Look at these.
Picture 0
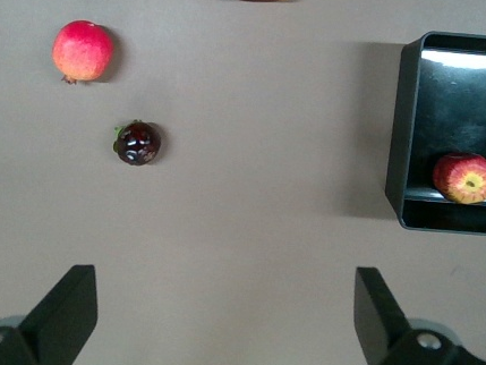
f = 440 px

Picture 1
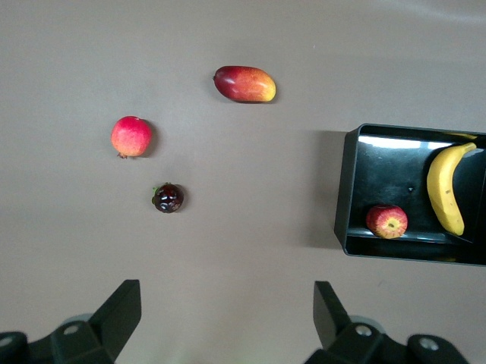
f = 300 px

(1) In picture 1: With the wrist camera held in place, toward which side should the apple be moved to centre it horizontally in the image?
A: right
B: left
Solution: B: left
